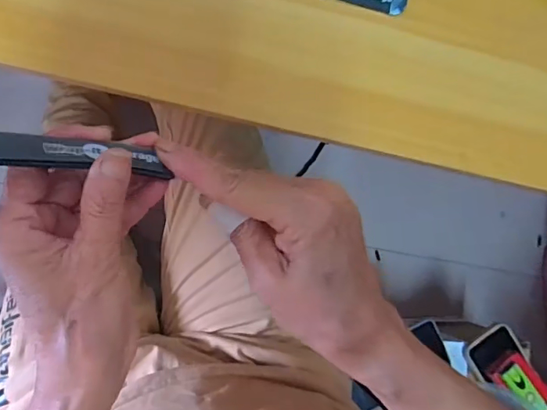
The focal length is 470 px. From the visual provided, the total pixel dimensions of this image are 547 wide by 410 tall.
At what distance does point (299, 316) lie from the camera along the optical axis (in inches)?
8.75

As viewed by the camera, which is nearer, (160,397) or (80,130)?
(80,130)

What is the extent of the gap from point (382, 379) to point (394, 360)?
1.1cm

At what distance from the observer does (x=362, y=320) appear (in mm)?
229

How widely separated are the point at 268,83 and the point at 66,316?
0.690 ft

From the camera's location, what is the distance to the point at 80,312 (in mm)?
195

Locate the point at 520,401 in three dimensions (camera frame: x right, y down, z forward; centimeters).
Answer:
(32.4, 26.1, 71.9)

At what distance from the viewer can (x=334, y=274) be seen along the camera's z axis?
22.1 centimetres

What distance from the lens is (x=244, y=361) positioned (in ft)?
1.332

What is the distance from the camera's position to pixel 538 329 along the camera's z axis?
3.307ft

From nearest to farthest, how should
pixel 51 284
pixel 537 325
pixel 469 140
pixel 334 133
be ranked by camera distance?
pixel 51 284, pixel 334 133, pixel 469 140, pixel 537 325

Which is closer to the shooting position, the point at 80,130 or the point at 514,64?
the point at 80,130

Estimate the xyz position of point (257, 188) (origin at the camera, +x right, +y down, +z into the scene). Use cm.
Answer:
(-0.9, -0.8, 21.9)

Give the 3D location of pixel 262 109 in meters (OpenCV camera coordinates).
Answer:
(-0.009, -0.068, 0.332)

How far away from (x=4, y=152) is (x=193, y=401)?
0.779 ft

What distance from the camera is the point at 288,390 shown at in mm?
381

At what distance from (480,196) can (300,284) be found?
0.853 meters

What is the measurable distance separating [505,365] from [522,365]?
2.2cm

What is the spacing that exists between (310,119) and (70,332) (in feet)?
0.719

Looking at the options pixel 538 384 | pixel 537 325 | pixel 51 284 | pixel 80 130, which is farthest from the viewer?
pixel 537 325

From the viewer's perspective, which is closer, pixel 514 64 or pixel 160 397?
pixel 160 397

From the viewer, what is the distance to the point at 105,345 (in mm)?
200

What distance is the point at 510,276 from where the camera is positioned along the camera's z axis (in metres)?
0.992
